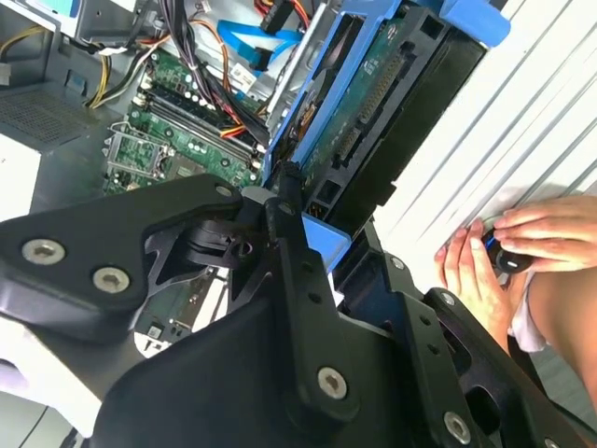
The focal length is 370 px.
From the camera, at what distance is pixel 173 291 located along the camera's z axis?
0.474 metres

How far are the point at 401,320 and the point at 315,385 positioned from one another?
0.038m

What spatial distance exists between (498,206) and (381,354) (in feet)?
1.535

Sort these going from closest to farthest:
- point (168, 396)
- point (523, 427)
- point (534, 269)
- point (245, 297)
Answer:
point (168, 396)
point (523, 427)
point (245, 297)
point (534, 269)

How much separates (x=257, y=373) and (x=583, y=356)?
691mm

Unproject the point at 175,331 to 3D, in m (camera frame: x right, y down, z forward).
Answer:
(-0.141, 0.128, 0.432)

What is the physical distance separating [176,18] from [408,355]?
1.060 feet

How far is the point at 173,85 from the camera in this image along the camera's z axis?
0.417 meters

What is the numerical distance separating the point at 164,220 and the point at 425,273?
0.501 metres

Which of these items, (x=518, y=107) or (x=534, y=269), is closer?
(x=518, y=107)

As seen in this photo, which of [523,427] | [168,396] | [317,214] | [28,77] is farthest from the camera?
[28,77]

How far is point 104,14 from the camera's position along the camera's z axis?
28.8 centimetres

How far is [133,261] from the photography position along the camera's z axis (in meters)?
0.072

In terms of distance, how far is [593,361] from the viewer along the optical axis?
21.32 inches

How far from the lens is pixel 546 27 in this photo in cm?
38.5

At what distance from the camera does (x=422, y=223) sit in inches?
19.62

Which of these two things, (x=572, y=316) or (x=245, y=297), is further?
(x=572, y=316)

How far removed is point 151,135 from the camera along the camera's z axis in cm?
44.5

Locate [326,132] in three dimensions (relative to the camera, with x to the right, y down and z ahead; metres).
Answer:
(0.011, -0.034, 0.138)

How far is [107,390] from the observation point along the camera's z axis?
0.199 feet

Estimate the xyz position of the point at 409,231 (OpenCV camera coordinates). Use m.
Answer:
(0.153, 0.013, 0.505)

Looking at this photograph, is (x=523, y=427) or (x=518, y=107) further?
(x=518, y=107)

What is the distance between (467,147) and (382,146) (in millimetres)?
386
